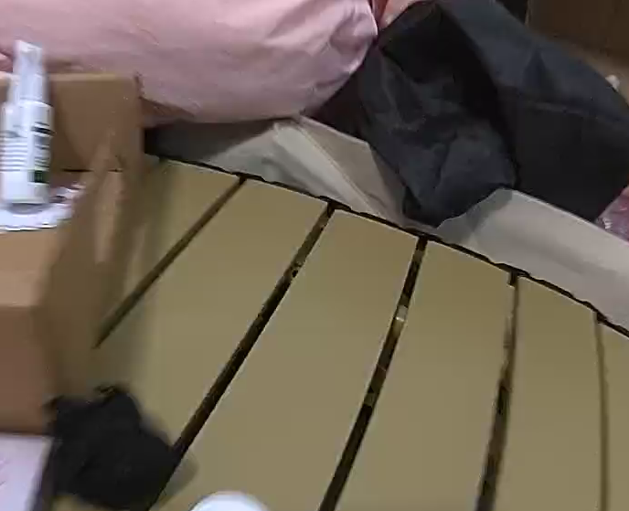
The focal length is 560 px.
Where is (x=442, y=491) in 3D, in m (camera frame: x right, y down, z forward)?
(0.051, 0.083, 0.193)

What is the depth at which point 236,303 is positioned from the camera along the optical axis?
0.830 feet

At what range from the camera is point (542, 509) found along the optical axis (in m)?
0.194

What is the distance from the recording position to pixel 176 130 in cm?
37.3

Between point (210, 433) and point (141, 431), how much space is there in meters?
0.040

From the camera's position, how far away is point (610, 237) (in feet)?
1.116

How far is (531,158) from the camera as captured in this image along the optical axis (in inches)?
12.96

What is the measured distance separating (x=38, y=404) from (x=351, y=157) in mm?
260

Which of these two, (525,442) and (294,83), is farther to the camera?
(294,83)

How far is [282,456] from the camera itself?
0.192 m

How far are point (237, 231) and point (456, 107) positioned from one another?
0.552ft

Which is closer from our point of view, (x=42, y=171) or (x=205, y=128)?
(x=42, y=171)

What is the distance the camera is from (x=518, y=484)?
0.202 meters

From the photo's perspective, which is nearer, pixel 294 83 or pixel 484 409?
pixel 484 409

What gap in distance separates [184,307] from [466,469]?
13.9cm

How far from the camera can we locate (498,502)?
0.194m

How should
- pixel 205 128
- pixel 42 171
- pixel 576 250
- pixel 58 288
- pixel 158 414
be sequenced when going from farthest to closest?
1. pixel 205 128
2. pixel 576 250
3. pixel 42 171
4. pixel 158 414
5. pixel 58 288

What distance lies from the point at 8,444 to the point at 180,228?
161 millimetres

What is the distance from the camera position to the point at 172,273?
263 millimetres

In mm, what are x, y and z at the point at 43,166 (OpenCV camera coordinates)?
(-143, -54, 281)

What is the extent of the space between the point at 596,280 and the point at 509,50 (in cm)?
14.6

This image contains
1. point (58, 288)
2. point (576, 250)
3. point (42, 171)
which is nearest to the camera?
point (58, 288)

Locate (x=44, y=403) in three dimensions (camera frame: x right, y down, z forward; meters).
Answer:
(-0.085, 0.045, 0.158)
